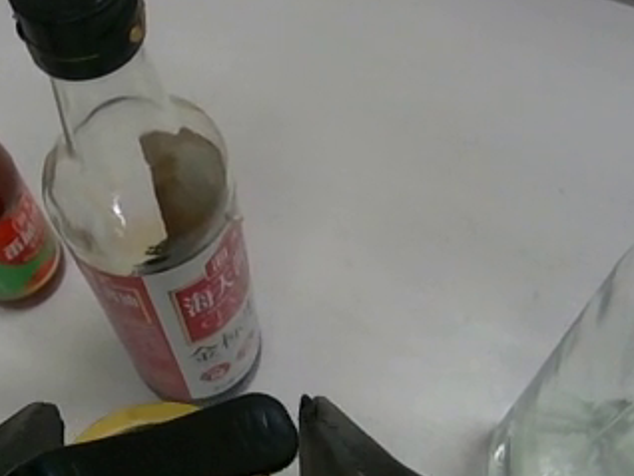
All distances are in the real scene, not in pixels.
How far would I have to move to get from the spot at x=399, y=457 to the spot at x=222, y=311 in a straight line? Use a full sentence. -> The spot at x=399, y=457 and the spot at x=222, y=311 are 5.2in apart.
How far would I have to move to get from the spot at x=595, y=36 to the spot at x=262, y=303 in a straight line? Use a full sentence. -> The spot at x=595, y=36 and the spot at x=262, y=303 are 10.4in apart.
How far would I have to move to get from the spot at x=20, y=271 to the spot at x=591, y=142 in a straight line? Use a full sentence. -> The spot at x=20, y=271 and the spot at x=591, y=142 are 12.6in apart.
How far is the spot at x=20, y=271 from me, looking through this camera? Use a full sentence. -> The range from the camera to the spot at x=20, y=271 is 15.1in.
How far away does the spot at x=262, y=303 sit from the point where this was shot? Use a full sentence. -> The distance from the camera to the spot at x=262, y=303 comes out to 16.4in.
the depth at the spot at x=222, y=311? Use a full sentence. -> Along the camera's viewing axis, the spot at x=222, y=311 is 11.8in out.
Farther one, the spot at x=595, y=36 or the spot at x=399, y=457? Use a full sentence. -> Given the spot at x=595, y=36 and the spot at x=399, y=457, the farther one from the lens is the spot at x=595, y=36.
